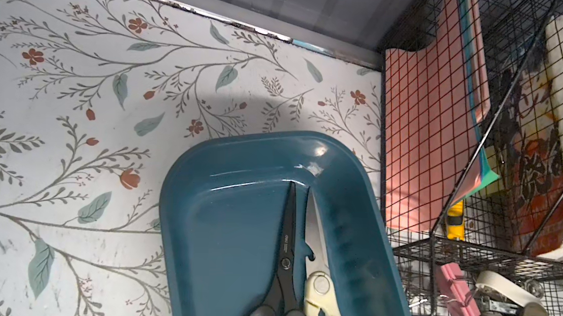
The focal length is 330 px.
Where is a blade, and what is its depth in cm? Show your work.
Position in the image: (317, 263)
Edges: (313, 192), (317, 270)
Span in pixels = sqrt((317 - 313)^2 + (270 - 192)^2) = 78 px
Physical span: about 6.9 cm
Depth = focal length * physical span / span in pixels = 330 * 6.9 / 78 = 29.2 cm
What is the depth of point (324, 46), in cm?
39.8
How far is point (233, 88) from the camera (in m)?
0.334
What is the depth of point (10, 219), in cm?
24.9
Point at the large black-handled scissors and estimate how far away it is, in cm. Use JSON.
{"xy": [280, 312], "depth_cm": 27.8}
